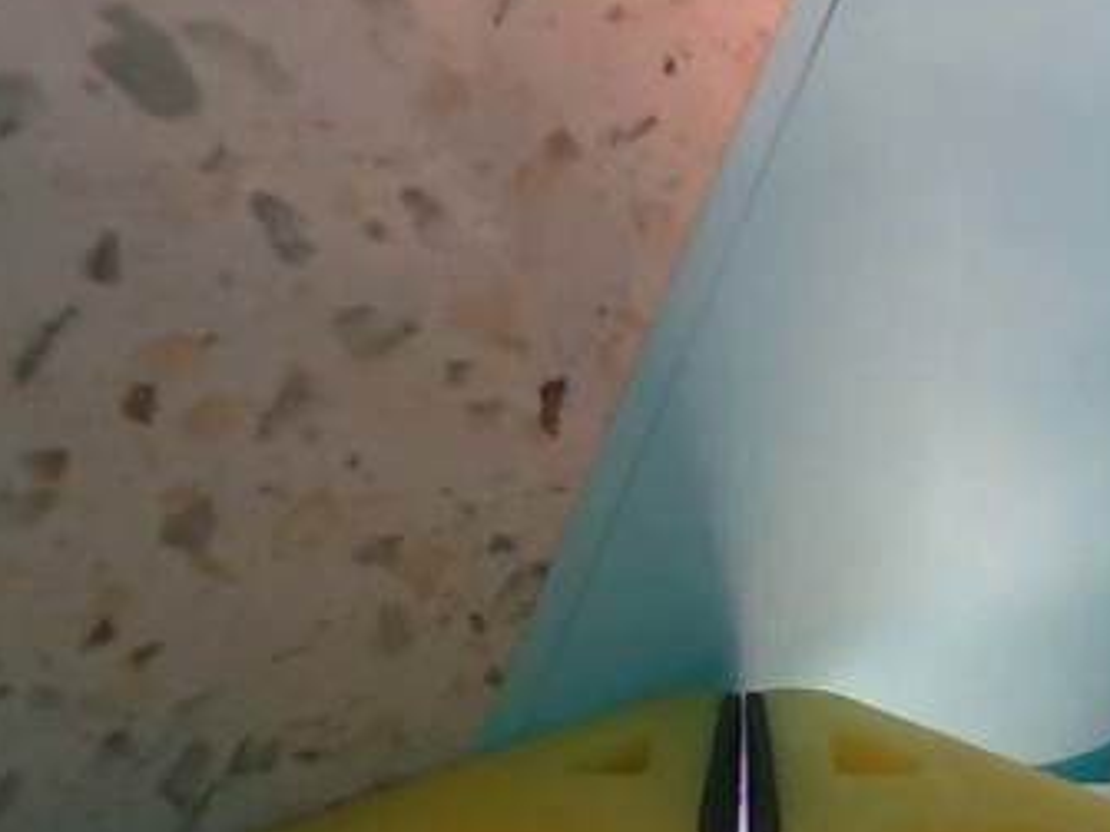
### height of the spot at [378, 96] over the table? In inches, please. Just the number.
0.0

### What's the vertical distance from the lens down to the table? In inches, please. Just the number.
2.1

